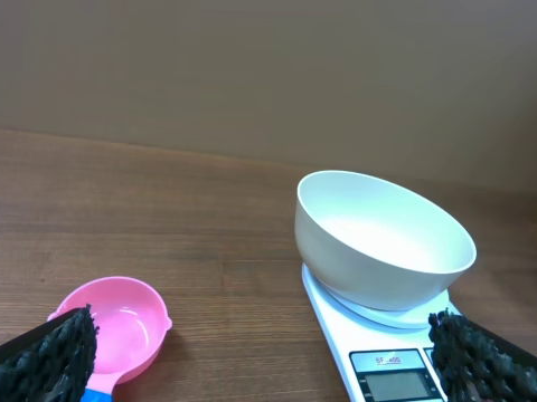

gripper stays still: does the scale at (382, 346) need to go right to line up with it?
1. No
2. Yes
1. No
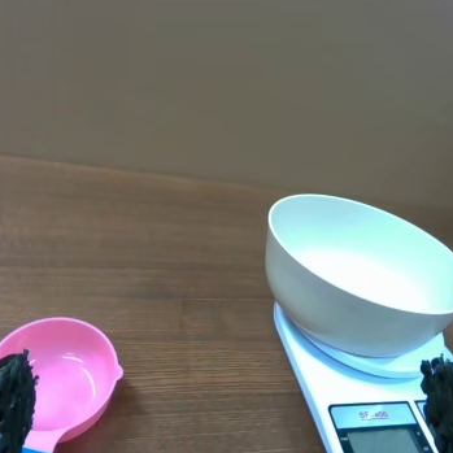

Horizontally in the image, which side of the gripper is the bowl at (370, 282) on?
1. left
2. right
2. right
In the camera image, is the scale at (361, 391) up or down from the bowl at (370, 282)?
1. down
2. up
1. down
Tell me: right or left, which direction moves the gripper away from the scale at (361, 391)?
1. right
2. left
2. left
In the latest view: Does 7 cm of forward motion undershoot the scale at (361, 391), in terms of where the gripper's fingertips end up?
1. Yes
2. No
1. Yes
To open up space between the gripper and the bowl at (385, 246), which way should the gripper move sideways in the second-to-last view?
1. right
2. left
2. left
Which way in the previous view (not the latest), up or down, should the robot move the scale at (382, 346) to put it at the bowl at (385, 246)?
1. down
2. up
2. up
